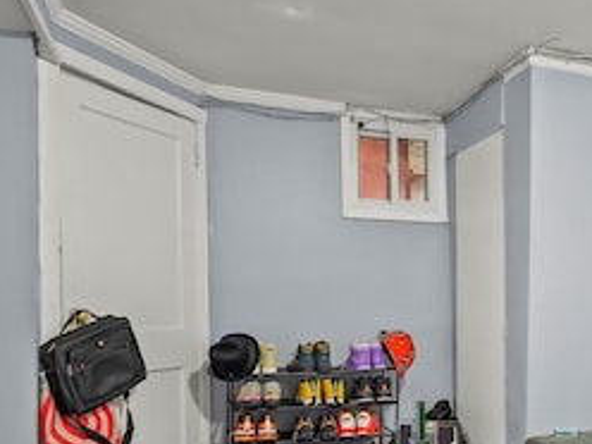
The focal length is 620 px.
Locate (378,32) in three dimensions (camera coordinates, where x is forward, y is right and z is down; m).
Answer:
(3.03, 0.42, -0.88)

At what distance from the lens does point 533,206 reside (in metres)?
2.90

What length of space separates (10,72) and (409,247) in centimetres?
229

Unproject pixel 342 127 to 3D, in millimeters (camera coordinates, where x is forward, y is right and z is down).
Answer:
(4127, 344, -589)

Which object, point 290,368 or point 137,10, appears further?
point 290,368

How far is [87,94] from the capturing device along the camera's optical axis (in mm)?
3310

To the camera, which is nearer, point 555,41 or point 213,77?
point 555,41

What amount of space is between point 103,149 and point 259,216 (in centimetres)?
97

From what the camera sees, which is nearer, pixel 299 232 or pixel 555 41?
pixel 555 41

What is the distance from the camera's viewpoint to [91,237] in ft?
10.8

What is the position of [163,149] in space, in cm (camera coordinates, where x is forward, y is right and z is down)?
(370, -64, -37)

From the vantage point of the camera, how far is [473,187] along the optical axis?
3.66 meters

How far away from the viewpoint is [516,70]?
3136 mm

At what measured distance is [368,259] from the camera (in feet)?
13.3

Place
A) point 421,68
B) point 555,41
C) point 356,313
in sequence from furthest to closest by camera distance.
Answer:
point 356,313
point 421,68
point 555,41

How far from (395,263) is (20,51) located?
7.38 feet

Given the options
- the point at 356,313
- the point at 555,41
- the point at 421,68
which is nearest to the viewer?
the point at 555,41

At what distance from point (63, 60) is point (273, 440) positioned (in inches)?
83.3

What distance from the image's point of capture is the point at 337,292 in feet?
13.2

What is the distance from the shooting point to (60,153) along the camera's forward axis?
3.17 m

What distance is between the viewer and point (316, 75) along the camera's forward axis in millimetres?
3665

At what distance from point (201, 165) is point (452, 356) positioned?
1.96m

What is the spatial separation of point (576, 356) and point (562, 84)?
4.52 feet
